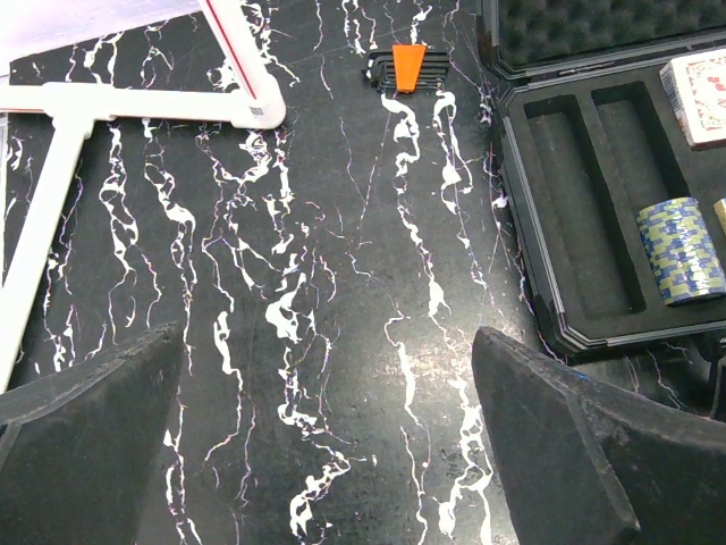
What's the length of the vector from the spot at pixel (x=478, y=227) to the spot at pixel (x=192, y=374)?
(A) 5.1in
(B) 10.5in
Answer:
B
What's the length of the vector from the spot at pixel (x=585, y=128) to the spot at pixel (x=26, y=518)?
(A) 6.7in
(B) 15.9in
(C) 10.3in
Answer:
B
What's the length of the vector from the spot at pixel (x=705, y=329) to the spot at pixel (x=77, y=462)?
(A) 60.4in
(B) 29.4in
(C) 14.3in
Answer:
C
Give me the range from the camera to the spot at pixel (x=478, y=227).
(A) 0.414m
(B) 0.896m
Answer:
A
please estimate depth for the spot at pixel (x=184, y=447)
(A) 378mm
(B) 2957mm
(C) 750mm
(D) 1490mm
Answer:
A
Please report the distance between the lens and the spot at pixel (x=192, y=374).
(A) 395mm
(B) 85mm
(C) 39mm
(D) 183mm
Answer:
A
